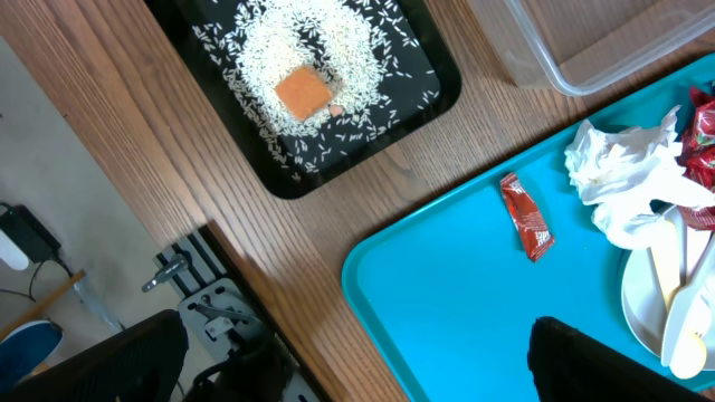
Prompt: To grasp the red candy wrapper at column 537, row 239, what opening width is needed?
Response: roughly 23 millimeters

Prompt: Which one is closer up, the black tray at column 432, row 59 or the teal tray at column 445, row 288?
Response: the black tray

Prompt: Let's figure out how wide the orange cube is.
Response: roughly 38 millimeters

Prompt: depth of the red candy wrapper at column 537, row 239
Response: roughly 332 millimeters

